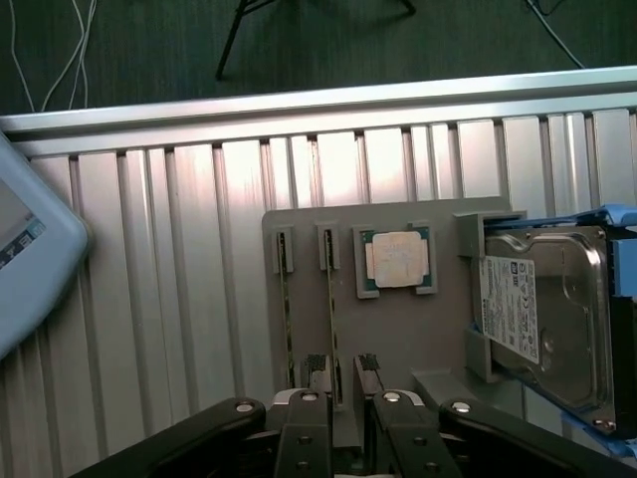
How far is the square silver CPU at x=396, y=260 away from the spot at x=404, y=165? 83 millimetres
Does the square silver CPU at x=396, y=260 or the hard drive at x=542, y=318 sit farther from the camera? the square silver CPU
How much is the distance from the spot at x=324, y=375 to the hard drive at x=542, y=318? 156 millimetres
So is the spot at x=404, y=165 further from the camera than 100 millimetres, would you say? yes
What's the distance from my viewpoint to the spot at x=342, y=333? 321 millimetres
